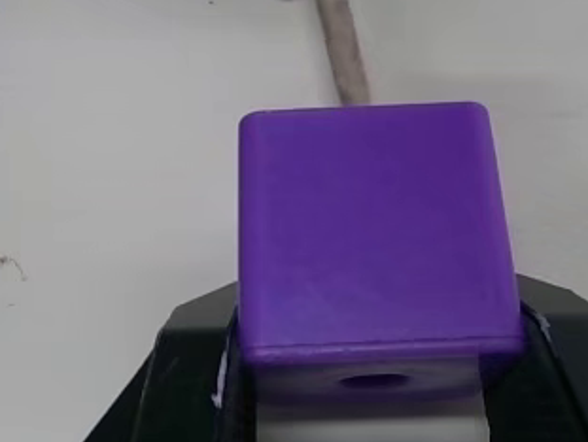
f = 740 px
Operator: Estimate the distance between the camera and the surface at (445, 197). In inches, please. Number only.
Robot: 3.1
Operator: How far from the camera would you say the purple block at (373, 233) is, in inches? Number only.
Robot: 3.0
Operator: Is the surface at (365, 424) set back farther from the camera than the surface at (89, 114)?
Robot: Nope
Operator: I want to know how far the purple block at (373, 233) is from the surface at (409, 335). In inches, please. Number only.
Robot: 0.5
